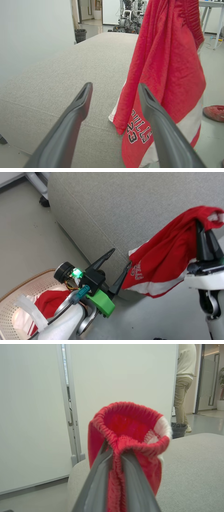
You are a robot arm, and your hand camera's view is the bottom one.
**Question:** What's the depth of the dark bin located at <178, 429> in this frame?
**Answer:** Approximately 126.9 cm.

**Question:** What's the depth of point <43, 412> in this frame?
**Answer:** Approximately 75.6 cm.

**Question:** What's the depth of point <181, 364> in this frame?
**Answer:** Approximately 151.9 cm.

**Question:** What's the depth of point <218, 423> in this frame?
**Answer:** Approximately 232.2 cm.

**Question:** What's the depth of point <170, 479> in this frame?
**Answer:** Approximately 39.3 cm.

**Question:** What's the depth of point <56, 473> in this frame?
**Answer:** Approximately 88.4 cm.

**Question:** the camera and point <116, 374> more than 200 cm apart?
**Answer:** No.

